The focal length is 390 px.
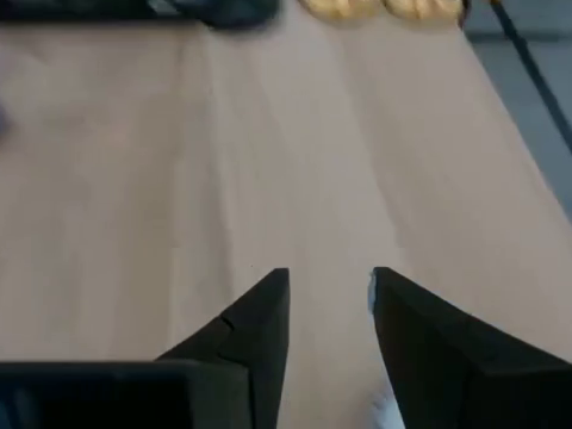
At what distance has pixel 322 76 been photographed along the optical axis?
0.253m

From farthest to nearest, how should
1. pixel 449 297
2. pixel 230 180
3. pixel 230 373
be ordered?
pixel 230 180 → pixel 449 297 → pixel 230 373

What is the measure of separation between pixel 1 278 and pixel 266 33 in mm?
292

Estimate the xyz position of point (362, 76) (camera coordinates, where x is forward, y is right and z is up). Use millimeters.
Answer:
(256, 51, 91)

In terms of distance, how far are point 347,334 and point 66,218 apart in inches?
11.58

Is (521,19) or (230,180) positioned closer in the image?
(230,180)

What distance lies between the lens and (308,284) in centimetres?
18.7

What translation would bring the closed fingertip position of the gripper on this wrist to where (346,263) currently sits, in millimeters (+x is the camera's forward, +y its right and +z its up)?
(84, 18, -5)

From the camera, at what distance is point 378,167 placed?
222mm

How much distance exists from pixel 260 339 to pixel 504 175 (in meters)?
0.212

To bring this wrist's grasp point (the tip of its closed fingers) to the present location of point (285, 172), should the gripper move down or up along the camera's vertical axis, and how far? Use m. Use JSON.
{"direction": "up", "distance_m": 0.043}

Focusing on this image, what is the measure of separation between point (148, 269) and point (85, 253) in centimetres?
5.8

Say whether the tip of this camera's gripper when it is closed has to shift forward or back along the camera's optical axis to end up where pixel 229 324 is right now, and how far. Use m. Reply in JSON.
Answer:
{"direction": "back", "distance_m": 0.038}

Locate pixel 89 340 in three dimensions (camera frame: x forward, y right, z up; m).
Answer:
(0.308, -0.156, -0.100)

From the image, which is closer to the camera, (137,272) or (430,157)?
(430,157)

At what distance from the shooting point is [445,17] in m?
0.292

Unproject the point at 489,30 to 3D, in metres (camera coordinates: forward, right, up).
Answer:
(1.981, 1.054, 0.955)

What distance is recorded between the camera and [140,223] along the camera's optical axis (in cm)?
35.7

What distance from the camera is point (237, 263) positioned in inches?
7.47

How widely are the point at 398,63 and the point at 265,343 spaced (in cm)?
24.9

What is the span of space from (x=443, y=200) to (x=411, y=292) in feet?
0.470

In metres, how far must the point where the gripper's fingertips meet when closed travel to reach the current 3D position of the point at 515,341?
0.052

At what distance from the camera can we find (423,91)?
25.4cm

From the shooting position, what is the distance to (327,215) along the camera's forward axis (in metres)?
0.205

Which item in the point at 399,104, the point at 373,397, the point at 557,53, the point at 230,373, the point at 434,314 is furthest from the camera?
the point at 557,53

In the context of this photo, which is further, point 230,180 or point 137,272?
point 137,272

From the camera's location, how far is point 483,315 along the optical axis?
185mm
